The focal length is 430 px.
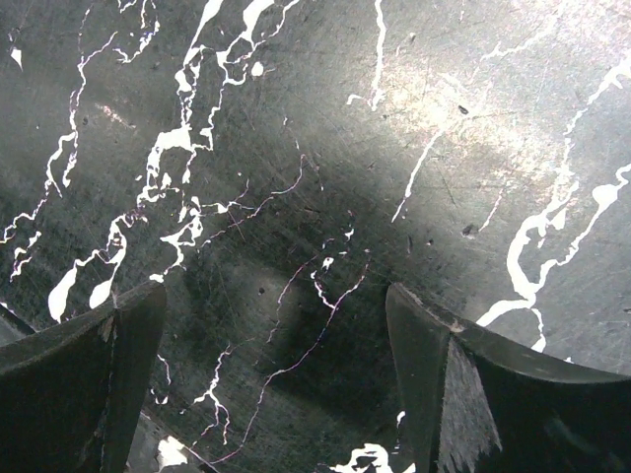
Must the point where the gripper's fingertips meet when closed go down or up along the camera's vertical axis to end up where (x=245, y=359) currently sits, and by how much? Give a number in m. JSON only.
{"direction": "down", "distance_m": 0.030}

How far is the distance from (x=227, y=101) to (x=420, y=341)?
0.346 ft

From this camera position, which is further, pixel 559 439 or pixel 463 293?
pixel 463 293

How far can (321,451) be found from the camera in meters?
0.171

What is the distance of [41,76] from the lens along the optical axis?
6.40 inches

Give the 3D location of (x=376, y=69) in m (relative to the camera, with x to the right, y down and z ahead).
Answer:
(0.020, -0.056, 0.145)

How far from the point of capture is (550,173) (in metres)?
0.143

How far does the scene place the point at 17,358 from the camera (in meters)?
0.077

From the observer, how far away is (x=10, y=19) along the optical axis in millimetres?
161

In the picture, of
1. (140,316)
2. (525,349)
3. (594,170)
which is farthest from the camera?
(594,170)

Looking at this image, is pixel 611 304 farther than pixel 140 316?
Yes

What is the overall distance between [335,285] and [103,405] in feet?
0.287

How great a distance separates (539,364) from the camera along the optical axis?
76mm

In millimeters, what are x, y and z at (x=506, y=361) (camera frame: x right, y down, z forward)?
(34, 22, 78)

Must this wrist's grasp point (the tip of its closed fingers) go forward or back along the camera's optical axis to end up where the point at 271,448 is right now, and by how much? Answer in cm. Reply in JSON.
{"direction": "forward", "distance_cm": 2.6}

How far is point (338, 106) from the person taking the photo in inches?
5.87

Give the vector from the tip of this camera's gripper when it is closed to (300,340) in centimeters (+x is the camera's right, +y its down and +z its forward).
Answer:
(0.9, 2.1, 1.6)

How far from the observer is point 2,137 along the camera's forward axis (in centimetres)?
16.9

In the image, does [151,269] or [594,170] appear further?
[151,269]

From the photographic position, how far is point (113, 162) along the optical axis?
0.164 meters

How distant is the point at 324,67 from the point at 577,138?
0.085 meters

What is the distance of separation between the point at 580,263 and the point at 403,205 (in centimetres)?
6.1

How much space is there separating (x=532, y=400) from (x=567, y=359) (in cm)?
10.9

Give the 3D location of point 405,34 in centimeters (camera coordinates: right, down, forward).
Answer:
(3.0, -6.7, 14.2)

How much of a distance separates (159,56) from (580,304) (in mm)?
173

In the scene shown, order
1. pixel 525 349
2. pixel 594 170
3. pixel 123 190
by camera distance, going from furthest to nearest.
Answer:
pixel 123 190, pixel 594 170, pixel 525 349

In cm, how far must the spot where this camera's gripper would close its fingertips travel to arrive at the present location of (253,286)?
1.8
